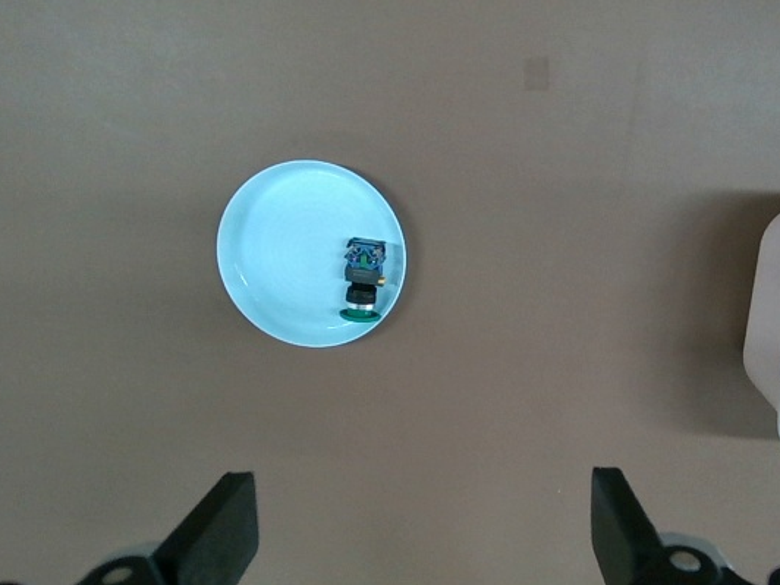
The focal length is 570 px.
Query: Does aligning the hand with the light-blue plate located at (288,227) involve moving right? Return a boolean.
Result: False
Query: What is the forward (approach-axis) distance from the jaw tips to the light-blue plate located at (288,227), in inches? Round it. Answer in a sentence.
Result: The gripper's remaining advance to be level with the light-blue plate located at (288,227) is 16in.
